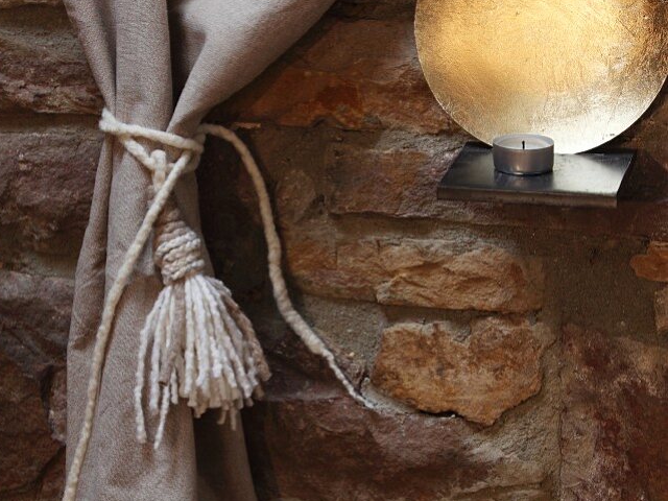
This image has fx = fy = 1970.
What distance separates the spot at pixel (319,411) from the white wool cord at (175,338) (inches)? 5.3
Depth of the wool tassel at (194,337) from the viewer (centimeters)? 121.9
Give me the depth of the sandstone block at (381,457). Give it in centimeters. 130.2
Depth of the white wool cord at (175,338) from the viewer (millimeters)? 1221
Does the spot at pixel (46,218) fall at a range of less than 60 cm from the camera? No
